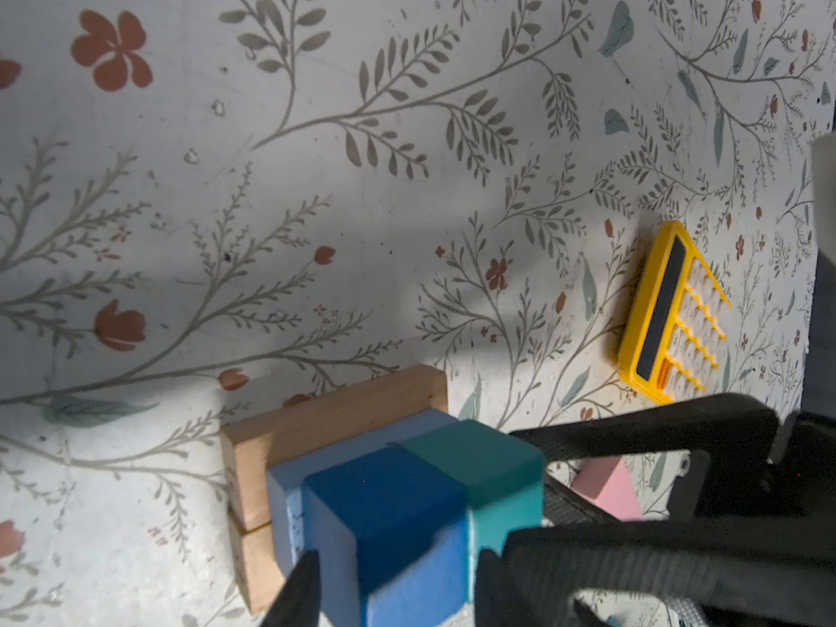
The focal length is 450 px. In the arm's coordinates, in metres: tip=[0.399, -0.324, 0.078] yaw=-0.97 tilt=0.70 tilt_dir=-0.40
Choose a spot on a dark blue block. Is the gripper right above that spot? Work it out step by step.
Dark blue block: at (384, 512)
Where the gripper would land: (389, 577)
Offset right in the picture ≈ 0.002 m
Offset up in the picture ≈ 0.011 m
Picture right, in the arm's axes = (cos(yaw), sin(yaw)) = (cos(-0.97), sin(-0.97)) = (0.565, -0.825)
Picture up, in the arm's axes = (-sin(yaw), cos(yaw)) = (0.825, 0.565)
Move = offset right * picture right + offset up * picture up = 0.002 * (0.565, -0.825) + 0.011 * (0.825, 0.565) = (0.010, 0.005) m
Target = tip + move = (0.399, -0.324) + (0.010, 0.005) = (0.409, -0.319) m
Distance to move = sqrt(0.010^2 + 0.005^2) = 0.011 m
Lined up (within 0.02 m)? 0.011 < 0.02, so yes
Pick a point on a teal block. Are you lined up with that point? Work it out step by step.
Teal block: at (492, 462)
Where the gripper would land: (389, 577)
Offset right in the picture ≈ 0.036 m
Offset up in the picture ≈ 0.013 m
Picture right, in the arm's axes = (cos(yaw), sin(yaw)) = (cos(-0.97), sin(-0.97)) = (0.565, -0.825)
Picture up, in the arm's axes = (-sin(yaw), cos(yaw)) = (0.825, 0.565)
Move = offset right * picture right + offset up * picture up = 0.036 * (0.565, -0.825) + 0.013 * (0.825, 0.565) = (0.031, -0.022) m
Target = tip + move = (0.399, -0.324) + (0.031, -0.022) = (0.430, -0.346) m
Distance to move = sqrt(0.031^2 + (-0.022)^2) = 0.038 m
Lined up (within 0.02 m)? 0.038 >= 0.02, so no
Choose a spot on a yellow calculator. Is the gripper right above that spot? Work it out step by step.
Yellow calculator: at (679, 328)
Where the gripper would land: (389, 577)
Offset right in the picture ≈ 0.231 m
Offset up in the picture ≈ 0.029 m
Picture right, in the arm's axes = (cos(yaw), sin(yaw)) = (cos(-0.97), sin(-0.97)) = (0.565, -0.825)
Picture up, in the arm's axes = (-sin(yaw), cos(yaw)) = (0.825, 0.565)
Move = offset right * picture right + offset up * picture up = 0.231 * (0.565, -0.825) + 0.029 * (0.825, 0.565) = (0.154, -0.174) m
Target = tip + move = (0.399, -0.324) + (0.154, -0.174) = (0.553, -0.498) m
Distance to move = sqrt(0.154^2 + (-0.174)^2) = 0.232 m
Lined up (within 0.02 m)? 0.232 >= 0.02, so no
